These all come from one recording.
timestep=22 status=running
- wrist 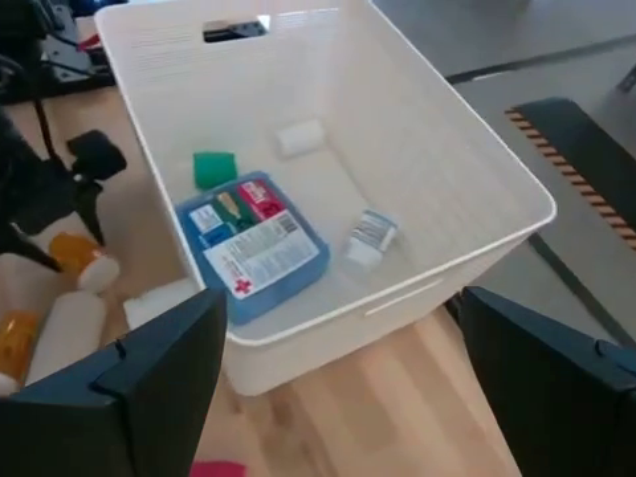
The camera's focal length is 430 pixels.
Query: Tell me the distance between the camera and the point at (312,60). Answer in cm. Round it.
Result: The camera sees the point at (312,60) at a depth of 56 cm.
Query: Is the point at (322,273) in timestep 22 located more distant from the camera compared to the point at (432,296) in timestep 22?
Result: Yes
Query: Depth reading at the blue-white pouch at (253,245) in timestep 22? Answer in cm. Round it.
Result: The camera is separated from the blue-white pouch at (253,245) in timestep 22 by 47 cm.
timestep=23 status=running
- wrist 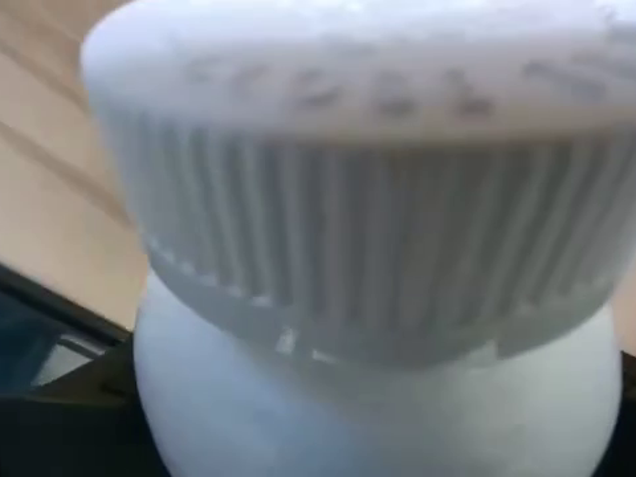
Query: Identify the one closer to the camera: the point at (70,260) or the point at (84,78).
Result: Of the point at (70,260) and the point at (84,78), the camera is closer to the point at (84,78).
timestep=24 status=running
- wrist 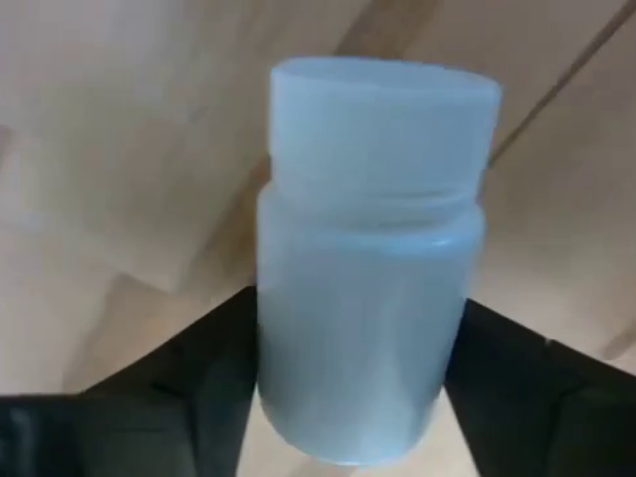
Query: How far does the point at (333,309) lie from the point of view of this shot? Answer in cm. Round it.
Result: The point at (333,309) appears at a camera distance of 7 cm.
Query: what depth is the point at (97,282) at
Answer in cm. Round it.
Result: In this image, the depth of the point at (97,282) is roughly 10 cm.
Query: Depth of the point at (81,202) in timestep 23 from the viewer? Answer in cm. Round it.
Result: The camera is separated from the point at (81,202) in timestep 23 by 10 cm.
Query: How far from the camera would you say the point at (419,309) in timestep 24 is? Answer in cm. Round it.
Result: The point at (419,309) in timestep 24 appears at a camera distance of 7 cm.
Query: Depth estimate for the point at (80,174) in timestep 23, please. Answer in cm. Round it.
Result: The distance between the lens and the point at (80,174) in timestep 23 is 10 cm.
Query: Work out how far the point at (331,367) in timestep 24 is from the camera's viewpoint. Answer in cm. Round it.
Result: Relative to the camera, the point at (331,367) in timestep 24 sits at a depth of 8 cm.
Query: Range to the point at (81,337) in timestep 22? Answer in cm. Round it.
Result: The point at (81,337) in timestep 22 appears at a camera distance of 41 cm.
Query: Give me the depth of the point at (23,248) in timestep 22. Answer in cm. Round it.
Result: Looking through the camera, the point at (23,248) in timestep 22 is about 41 cm away.
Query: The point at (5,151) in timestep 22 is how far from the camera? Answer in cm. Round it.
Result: The point at (5,151) in timestep 22 lies at roughly 36 cm from the camera.
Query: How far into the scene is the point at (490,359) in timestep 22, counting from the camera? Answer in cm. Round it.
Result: Relative to the camera, the point at (490,359) in timestep 22 sits at a depth of 9 cm.
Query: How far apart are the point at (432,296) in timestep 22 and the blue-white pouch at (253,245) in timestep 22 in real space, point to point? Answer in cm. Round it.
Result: The actual distance between the point at (432,296) in timestep 22 and the blue-white pouch at (253,245) in timestep 22 is close to 19 cm.
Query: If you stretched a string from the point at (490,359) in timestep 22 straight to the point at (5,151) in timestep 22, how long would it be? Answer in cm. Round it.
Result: The segment joining the point at (490,359) in timestep 22 and the point at (5,151) in timestep 22 has a length of 42 cm.
